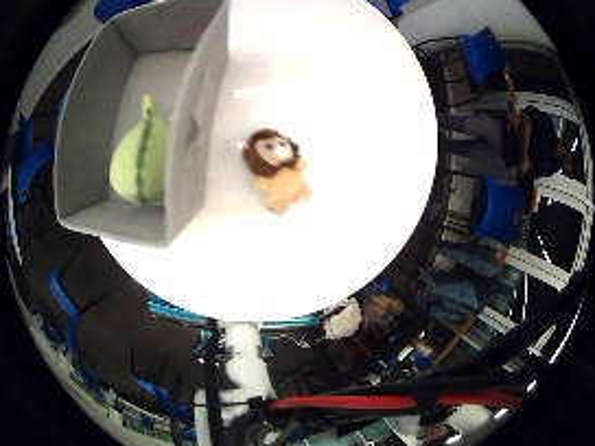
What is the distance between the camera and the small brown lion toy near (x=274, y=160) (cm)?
Depth: 24.9 cm.
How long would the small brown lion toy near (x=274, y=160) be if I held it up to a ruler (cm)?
My estimate is 13.5 cm.
